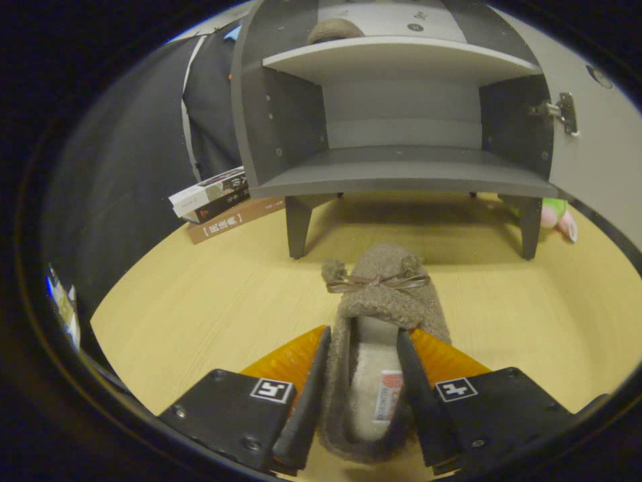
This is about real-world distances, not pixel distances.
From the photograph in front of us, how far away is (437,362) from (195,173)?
110.3cm

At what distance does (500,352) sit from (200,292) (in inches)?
15.26

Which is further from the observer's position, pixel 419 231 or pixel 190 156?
pixel 190 156

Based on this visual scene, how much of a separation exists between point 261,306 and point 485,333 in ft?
0.790

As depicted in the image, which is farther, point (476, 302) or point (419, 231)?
point (419, 231)

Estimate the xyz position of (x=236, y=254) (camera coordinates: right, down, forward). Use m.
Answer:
(-0.151, 0.027, 0.360)

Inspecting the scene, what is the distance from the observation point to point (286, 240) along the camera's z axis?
0.357 m

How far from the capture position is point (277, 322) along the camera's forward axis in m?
0.214

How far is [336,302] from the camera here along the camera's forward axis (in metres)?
0.219

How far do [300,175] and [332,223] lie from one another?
0.475 feet

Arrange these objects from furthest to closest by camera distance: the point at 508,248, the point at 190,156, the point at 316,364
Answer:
1. the point at 190,156
2. the point at 508,248
3. the point at 316,364

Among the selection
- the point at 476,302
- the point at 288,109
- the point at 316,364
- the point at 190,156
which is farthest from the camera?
the point at 190,156

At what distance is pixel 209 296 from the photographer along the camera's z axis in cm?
28.0

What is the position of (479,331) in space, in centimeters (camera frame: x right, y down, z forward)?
(13.7, 9.5, 13.6)

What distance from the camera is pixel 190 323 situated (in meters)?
0.238

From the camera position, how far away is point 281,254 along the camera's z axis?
32.6 cm

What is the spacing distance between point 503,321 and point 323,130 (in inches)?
18.77

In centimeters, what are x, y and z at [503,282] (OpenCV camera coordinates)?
(19.9, 5.4, 17.0)

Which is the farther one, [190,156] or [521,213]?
[190,156]

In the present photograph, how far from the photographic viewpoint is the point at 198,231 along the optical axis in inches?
17.32

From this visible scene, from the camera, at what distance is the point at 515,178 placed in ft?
0.493

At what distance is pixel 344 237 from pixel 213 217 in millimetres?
324

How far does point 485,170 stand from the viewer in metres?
0.179
